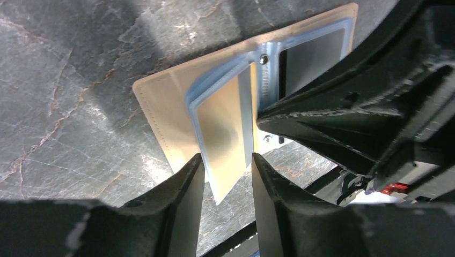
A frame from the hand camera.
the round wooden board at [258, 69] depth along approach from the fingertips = Can't see any round wooden board
the holder at [161, 101] distance to camera = 13.6 centimetres
